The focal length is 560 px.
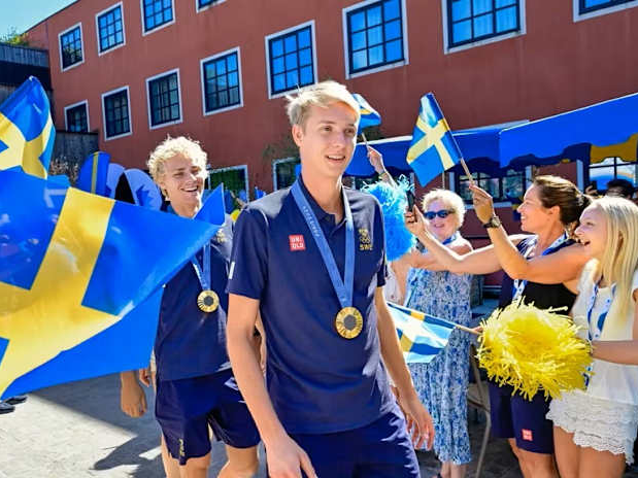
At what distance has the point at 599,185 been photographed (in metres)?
11.3

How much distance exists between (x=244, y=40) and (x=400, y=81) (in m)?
5.40

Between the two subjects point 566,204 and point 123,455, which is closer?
point 566,204

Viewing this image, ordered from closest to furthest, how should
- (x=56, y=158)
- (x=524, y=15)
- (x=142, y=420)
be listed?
(x=142, y=420) < (x=524, y=15) < (x=56, y=158)

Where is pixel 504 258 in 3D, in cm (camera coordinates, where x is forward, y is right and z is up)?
(312, 100, -10)

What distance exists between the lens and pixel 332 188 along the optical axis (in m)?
2.11

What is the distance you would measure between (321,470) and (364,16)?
1344 cm

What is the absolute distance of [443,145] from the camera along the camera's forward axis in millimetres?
4513

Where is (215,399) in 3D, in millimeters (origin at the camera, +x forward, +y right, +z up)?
(3021, -558, -866)

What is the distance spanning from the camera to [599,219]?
2.76 m

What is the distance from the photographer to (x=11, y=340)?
5.82ft

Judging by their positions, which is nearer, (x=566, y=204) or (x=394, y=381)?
(x=394, y=381)

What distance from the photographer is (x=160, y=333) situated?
304cm

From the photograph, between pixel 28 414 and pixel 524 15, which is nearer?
pixel 28 414

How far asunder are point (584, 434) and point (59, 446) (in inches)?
163

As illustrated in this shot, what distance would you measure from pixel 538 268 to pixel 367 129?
10.8m

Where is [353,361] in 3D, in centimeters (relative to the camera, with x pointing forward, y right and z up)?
(203, 12, -44)

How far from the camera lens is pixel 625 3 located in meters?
10.5

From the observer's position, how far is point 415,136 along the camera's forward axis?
4736 mm

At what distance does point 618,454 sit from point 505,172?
9.56 metres

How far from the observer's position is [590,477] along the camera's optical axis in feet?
8.95

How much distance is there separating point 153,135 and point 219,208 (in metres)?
17.6

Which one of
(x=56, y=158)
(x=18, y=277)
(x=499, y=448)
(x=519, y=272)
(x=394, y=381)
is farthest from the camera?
(x=56, y=158)
